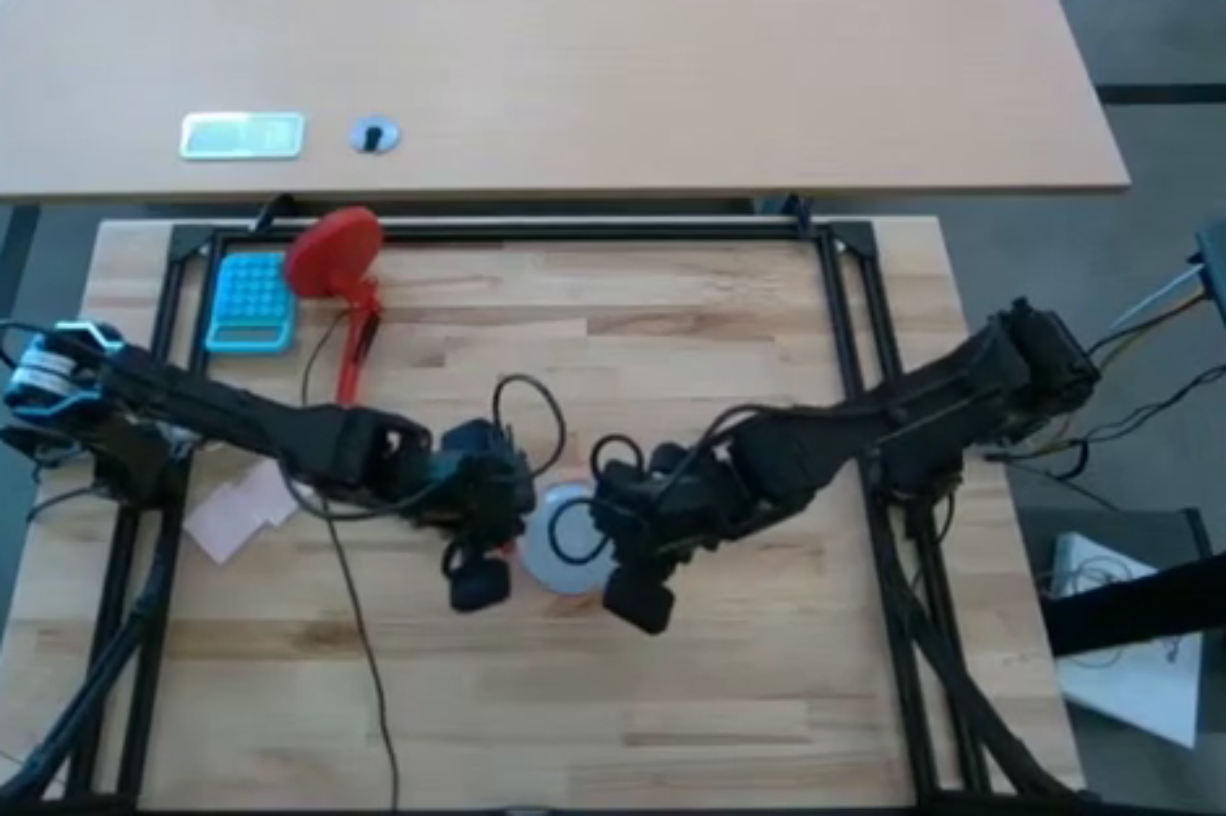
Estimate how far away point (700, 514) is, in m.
0.66
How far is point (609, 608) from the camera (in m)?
0.73
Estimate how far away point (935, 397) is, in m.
0.63
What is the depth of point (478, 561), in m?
0.77
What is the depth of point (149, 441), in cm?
90.9
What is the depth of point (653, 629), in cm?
72.8
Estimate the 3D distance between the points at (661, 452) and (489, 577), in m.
0.21
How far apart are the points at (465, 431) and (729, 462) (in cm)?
26.9
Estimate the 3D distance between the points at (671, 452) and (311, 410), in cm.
35.7
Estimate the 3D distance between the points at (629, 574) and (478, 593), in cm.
13.7
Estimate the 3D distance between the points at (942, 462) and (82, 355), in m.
0.84
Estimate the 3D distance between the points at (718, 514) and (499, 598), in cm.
22.0
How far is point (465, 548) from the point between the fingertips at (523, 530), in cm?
10.1
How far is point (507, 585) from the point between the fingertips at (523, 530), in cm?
11.6
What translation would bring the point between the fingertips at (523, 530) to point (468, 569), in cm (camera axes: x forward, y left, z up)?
-10.3, 5.3, -1.4
